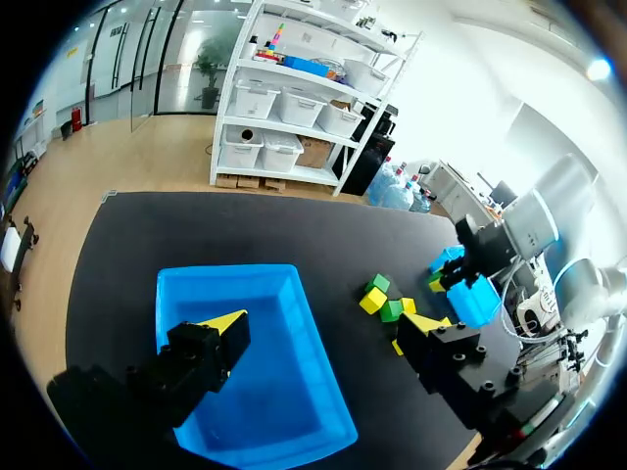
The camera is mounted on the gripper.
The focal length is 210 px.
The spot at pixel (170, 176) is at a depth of 4 ft.
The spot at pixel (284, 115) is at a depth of 4 ft.
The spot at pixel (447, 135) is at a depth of 8 ft.
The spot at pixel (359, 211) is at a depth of 2 ft.
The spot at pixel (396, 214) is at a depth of 2 ft.
